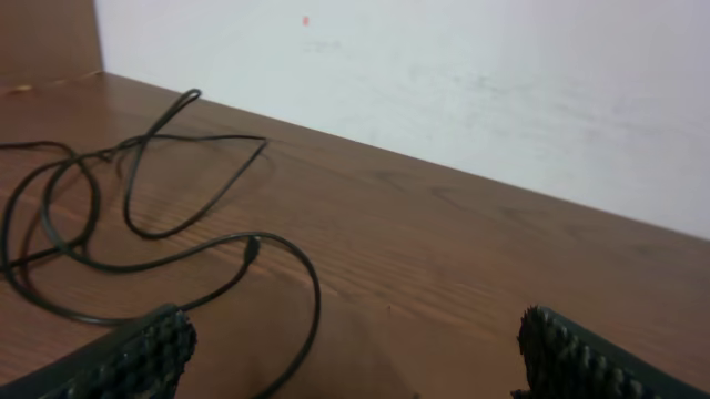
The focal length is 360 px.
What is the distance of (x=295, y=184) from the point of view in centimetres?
45.9

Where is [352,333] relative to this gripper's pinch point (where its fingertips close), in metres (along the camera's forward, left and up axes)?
(0.196, 0.004, -0.074)

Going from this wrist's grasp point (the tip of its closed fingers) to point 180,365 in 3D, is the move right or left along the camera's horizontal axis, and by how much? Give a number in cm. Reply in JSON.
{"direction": "left", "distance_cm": 4.7}

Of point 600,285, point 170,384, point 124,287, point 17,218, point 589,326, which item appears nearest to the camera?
point 170,384

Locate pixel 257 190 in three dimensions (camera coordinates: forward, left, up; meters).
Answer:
(0.431, 0.120, 0.012)

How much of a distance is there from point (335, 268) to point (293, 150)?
24.8 cm

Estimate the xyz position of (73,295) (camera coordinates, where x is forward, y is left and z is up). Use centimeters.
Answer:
(26.3, 21.0, -7.0)

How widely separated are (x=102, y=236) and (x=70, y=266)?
3.9 cm

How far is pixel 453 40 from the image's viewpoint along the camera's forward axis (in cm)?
52.2

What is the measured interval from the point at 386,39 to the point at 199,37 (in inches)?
11.97

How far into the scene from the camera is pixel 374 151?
0.599 m

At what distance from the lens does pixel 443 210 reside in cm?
48.9

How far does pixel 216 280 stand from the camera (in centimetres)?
30.4

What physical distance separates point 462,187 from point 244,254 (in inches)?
13.92

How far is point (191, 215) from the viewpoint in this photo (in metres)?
0.365

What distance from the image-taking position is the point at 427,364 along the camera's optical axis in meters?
0.282

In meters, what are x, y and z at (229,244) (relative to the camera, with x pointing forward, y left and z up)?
(0.344, 0.123, -0.042)

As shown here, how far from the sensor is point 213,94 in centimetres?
62.2

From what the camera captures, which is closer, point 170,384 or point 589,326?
point 170,384

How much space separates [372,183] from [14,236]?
0.373 metres

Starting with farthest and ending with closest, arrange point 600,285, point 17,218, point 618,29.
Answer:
point 618,29 > point 600,285 > point 17,218

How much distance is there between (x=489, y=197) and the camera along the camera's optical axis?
0.549 meters

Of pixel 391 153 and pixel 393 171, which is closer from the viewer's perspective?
pixel 393 171

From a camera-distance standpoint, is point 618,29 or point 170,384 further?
point 618,29

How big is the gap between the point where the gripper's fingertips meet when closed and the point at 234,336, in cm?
20.4

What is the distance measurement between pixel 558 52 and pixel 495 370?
1.460 ft

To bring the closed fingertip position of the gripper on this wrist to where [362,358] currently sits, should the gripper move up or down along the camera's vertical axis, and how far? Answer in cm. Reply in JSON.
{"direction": "down", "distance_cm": 8.7}
